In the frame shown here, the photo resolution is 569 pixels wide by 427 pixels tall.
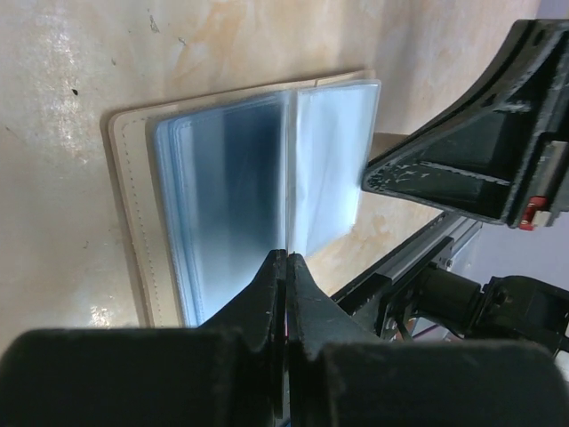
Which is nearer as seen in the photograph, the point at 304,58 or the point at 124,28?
the point at 124,28

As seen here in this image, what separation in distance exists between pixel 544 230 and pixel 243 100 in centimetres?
66.4

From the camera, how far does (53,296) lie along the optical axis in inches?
4.93

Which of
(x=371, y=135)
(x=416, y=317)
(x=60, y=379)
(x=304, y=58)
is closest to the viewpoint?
(x=60, y=379)

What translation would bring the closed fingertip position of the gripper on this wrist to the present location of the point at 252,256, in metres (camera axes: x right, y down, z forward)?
(-0.016, 0.002, 0.044)

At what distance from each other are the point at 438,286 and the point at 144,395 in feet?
1.46

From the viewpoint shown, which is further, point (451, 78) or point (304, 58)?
point (451, 78)

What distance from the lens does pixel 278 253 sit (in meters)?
0.14

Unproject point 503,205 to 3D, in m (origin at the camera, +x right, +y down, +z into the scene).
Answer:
(0.117, -0.005, 0.204)

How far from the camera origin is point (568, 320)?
0.35 metres

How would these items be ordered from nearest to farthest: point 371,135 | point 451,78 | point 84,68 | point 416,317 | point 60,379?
point 60,379, point 84,68, point 371,135, point 451,78, point 416,317

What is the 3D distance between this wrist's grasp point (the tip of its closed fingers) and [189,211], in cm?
4.3

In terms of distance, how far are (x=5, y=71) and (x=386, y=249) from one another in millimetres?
316

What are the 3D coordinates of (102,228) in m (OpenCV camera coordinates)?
(-0.062, 0.005, 0.131)

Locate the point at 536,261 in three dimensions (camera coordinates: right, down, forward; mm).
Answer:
(437, 84, 659)

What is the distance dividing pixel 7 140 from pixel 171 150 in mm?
50

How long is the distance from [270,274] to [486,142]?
15.1cm

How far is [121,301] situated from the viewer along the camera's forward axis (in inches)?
5.77

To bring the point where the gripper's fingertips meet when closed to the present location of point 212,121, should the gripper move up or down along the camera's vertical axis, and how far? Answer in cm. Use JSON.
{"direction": "up", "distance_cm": 5.5}

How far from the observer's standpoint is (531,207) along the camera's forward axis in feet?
0.65

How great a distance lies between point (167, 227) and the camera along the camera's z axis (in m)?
0.15

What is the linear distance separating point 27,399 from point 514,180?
0.22 meters

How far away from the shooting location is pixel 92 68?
0.11 metres

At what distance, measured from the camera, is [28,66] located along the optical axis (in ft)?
0.33

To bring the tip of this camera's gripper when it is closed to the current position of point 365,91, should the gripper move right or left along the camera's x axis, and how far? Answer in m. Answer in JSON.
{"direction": "right", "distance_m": 0.044}

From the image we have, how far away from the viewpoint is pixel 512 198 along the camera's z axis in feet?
0.66
